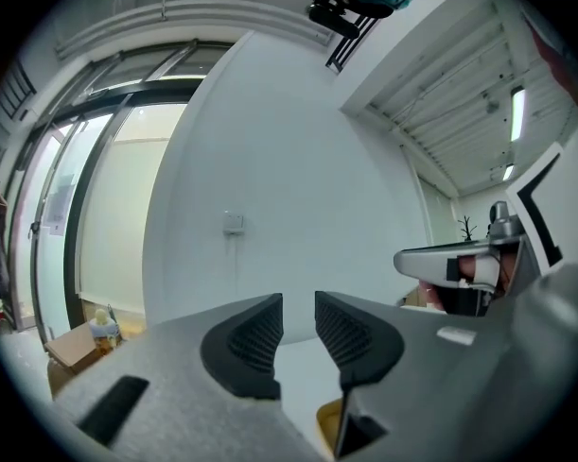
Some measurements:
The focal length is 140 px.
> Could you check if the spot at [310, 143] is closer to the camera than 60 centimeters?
no
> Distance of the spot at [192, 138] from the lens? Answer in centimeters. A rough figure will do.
54 centimeters, roughly.
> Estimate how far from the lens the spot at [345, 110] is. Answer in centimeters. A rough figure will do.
Looks like 103 centimeters.
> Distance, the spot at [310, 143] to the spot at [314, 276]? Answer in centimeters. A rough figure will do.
Approximately 79 centimeters.
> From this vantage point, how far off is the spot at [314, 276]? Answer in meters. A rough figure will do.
About 0.66 meters.
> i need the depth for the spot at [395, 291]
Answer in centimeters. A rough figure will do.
Roughly 88 centimeters from the viewpoint.
